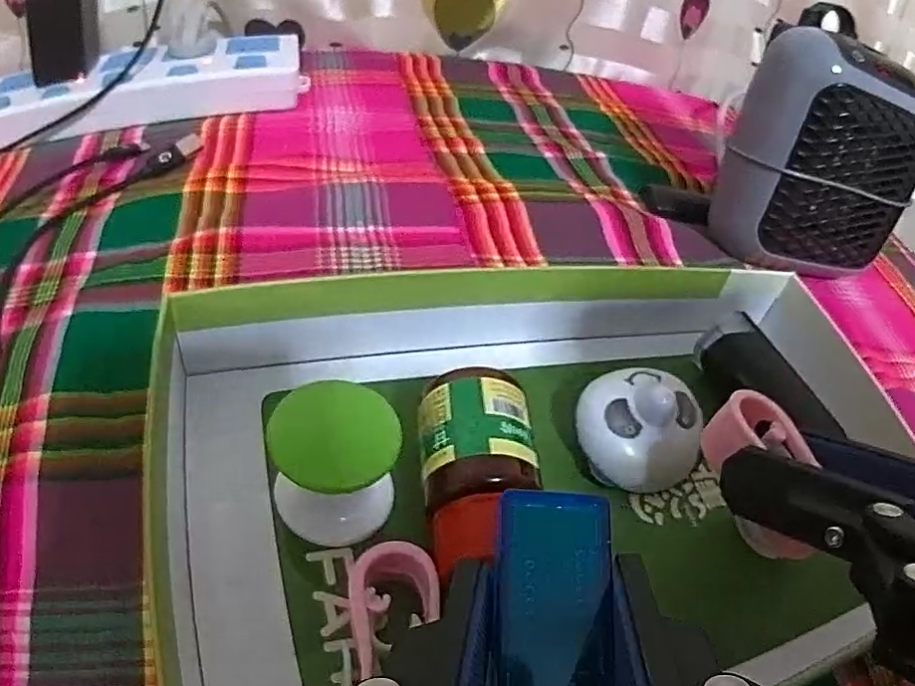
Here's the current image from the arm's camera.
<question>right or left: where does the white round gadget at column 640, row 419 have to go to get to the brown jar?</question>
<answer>left</answer>
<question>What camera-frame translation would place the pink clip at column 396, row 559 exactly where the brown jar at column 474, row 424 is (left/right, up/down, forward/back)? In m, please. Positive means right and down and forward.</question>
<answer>[0.018, -0.032, 0.012]</answer>
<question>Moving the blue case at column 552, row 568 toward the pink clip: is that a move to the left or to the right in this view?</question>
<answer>left</answer>
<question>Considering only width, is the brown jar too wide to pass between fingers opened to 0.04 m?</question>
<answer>nope</answer>
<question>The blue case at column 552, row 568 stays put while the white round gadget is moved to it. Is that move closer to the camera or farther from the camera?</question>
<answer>closer</answer>
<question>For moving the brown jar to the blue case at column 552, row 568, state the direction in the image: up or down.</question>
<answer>down</answer>
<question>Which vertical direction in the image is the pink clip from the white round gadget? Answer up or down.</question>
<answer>down</answer>
